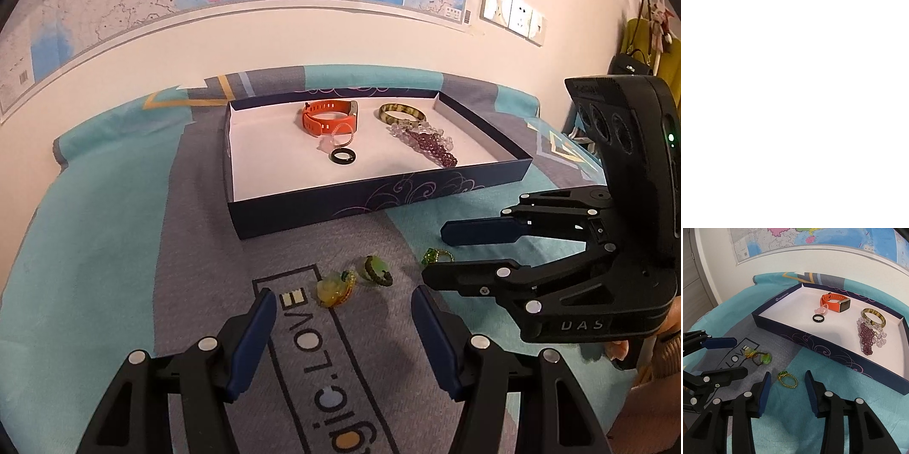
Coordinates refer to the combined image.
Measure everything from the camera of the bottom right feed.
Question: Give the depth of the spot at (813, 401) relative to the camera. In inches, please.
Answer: 3.1 inches

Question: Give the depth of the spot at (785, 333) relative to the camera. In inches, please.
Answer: 6.3 inches

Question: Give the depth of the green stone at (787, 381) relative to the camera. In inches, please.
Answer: 4.8 inches

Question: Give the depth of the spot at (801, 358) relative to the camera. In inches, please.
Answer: 5.6 inches

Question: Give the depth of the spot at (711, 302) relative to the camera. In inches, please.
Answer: 36.5 inches

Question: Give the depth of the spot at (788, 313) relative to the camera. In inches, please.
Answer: 8.6 inches

